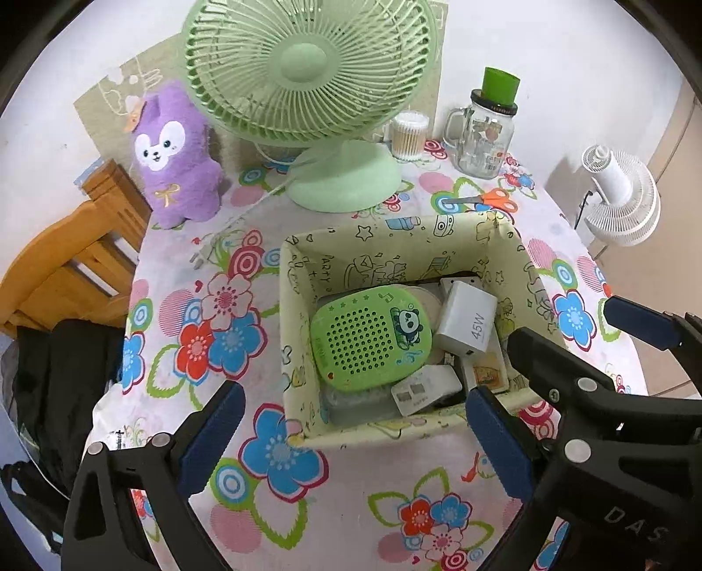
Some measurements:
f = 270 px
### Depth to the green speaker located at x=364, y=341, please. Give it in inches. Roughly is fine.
8 in.

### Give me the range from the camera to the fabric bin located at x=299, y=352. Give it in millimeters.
173 mm.

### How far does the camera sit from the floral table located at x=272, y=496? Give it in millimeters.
201 mm.

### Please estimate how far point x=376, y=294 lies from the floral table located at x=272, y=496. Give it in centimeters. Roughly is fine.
21 cm.

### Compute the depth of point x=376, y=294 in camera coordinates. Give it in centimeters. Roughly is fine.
21 cm.

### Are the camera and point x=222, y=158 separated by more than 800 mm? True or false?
False.

